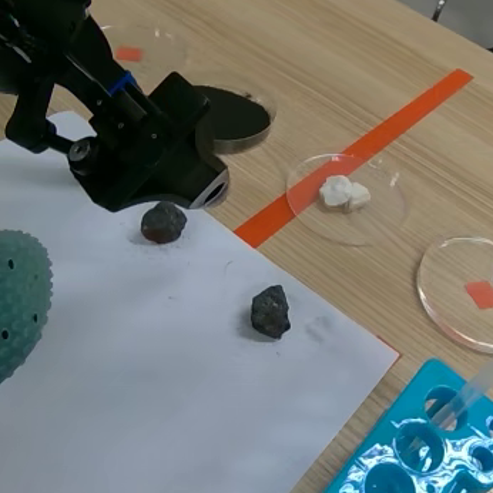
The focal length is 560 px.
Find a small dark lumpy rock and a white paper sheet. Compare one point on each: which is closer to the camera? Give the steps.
Small dark lumpy rock: at (270, 319), depth ~ 31.5 cm
White paper sheet: at (127, 462), depth ~ 26.5 cm
Depths: 26.5 < 31.5
Answer: white paper sheet
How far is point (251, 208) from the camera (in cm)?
38.4
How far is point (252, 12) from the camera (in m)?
0.551
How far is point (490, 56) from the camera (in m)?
0.585
